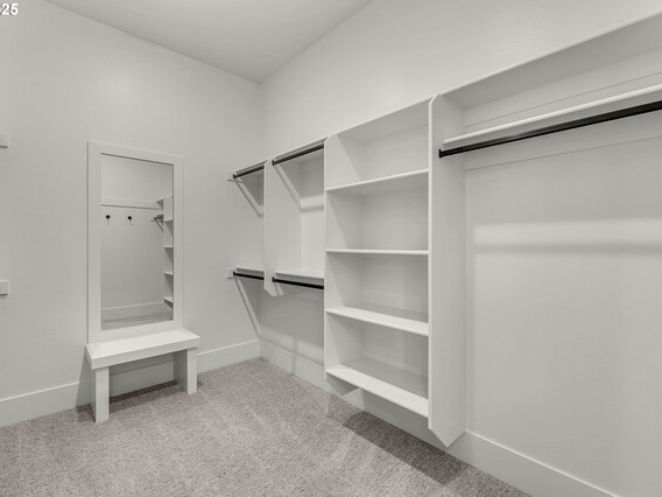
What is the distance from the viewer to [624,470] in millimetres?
1327

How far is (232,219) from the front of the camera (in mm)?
3310

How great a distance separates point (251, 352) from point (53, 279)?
178 centimetres

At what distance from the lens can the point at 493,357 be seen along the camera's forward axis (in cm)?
171

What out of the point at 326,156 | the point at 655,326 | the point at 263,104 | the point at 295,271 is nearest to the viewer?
the point at 655,326

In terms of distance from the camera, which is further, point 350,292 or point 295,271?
point 295,271

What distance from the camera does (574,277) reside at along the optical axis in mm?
1449

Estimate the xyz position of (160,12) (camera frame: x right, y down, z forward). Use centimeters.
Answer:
(-125, -173, 242)

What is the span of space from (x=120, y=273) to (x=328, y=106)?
2.16m

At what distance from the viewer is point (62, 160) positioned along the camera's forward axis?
7.97 ft

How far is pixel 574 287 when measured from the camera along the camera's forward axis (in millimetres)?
1450

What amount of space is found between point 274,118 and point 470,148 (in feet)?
7.48

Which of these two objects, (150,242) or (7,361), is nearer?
(7,361)

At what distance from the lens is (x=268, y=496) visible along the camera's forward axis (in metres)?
1.60

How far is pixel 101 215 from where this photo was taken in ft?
8.50

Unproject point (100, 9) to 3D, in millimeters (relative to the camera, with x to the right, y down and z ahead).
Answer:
(-1680, -1742, 2420)

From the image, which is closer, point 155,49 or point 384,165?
point 384,165

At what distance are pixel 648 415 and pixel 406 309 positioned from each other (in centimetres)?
115

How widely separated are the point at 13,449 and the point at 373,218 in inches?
102

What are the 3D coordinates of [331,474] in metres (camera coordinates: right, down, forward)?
(0.00, 1.19, 1.73)

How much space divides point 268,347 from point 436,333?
2.18 meters

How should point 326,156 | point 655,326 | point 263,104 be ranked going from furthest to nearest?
point 263,104
point 326,156
point 655,326

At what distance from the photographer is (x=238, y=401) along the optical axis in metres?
2.52
